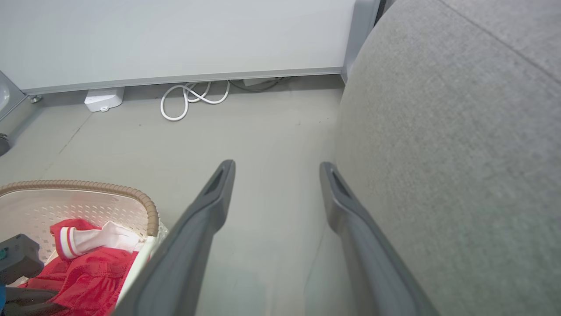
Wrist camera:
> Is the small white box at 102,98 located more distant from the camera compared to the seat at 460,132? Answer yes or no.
Yes
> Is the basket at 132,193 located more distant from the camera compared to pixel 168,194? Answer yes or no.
No
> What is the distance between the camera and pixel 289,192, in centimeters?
43.2 cm
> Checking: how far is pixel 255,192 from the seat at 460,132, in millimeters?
366 mm
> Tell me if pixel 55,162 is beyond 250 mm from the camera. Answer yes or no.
Yes
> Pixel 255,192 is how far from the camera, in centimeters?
43.4 cm
